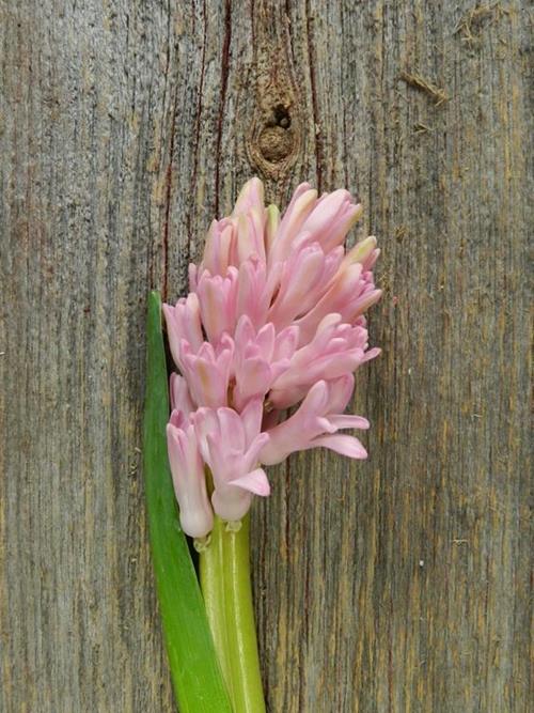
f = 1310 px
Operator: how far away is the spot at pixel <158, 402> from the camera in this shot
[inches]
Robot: Around 18.9 inches.
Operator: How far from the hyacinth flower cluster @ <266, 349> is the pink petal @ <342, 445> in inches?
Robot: Somewhere around 1.7 inches.
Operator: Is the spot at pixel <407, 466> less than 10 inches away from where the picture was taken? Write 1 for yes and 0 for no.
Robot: 0
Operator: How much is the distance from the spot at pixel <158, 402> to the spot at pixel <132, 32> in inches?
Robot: That's roughly 5.5 inches.
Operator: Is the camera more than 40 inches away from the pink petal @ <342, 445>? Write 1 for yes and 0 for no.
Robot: 0
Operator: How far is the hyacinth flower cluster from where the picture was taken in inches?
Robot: The hyacinth flower cluster sits about 17.6 inches away.
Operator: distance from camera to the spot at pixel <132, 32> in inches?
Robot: Roughly 19.5 inches.
